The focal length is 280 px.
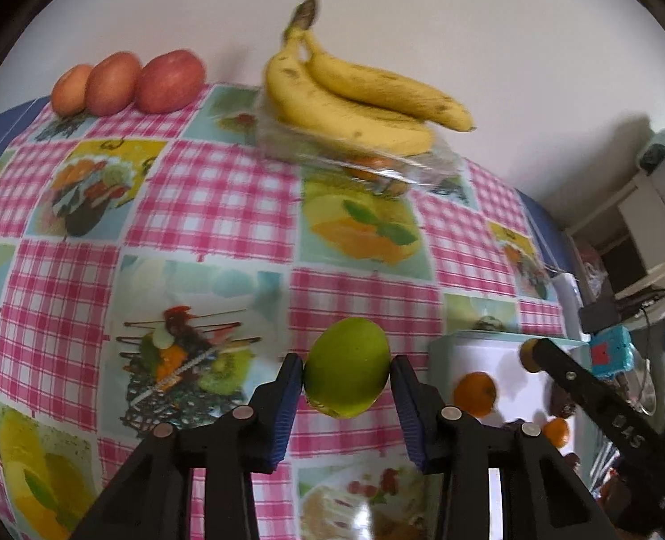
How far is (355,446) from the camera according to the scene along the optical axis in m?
0.144

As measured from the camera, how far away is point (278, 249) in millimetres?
181

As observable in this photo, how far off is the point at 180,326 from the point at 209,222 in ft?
0.236

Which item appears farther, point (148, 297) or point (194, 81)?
point (194, 81)

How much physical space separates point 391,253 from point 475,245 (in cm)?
11.8

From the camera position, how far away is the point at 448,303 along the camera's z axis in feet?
0.689

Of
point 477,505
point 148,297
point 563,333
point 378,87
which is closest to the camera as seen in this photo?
point 477,505

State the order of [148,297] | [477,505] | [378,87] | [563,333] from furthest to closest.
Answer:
[563,333]
[378,87]
[148,297]
[477,505]

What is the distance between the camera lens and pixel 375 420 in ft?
0.512

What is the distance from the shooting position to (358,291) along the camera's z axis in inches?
7.40

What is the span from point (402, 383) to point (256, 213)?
0.495 ft

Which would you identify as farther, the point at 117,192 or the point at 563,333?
the point at 563,333

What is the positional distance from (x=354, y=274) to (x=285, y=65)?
16.4 cm

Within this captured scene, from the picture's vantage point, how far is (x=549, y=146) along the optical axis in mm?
323

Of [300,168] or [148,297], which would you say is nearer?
[148,297]

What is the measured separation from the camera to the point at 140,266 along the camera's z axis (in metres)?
0.145

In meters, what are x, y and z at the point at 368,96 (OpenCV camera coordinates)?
(0.029, -0.151, 0.202)

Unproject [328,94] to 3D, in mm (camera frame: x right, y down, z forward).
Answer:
(-5, -141, 188)

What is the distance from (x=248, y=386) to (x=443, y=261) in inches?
7.40

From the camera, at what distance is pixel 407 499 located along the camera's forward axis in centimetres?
13.4

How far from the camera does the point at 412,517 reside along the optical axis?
0.127 meters

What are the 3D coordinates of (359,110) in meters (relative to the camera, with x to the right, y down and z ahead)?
(0.022, -0.134, 0.201)

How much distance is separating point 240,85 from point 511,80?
0.355 meters
